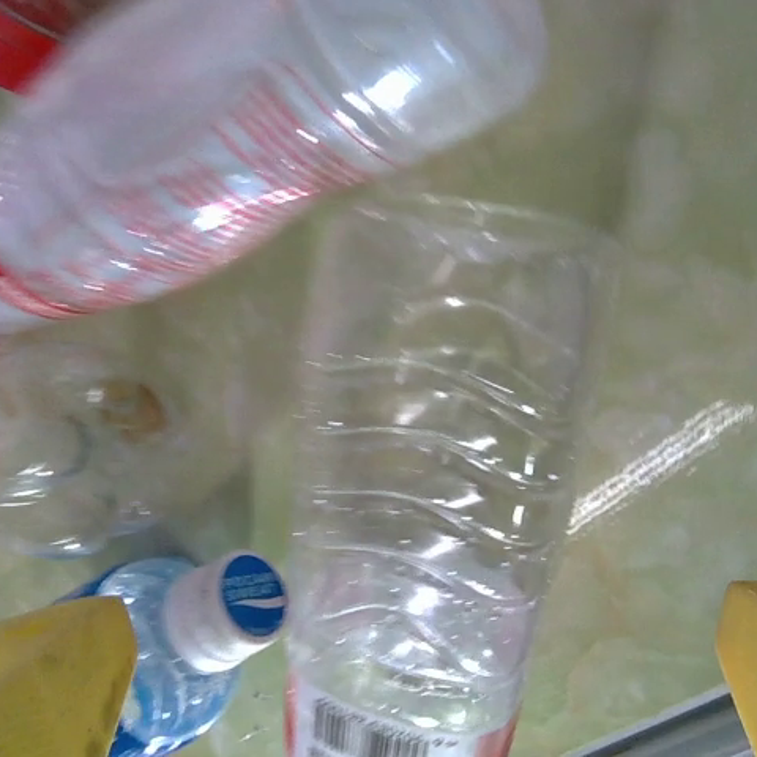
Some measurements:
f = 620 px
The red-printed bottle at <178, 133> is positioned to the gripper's left.
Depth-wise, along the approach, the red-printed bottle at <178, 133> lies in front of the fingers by 5 centimeters.
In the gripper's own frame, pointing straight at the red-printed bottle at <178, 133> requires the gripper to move up.
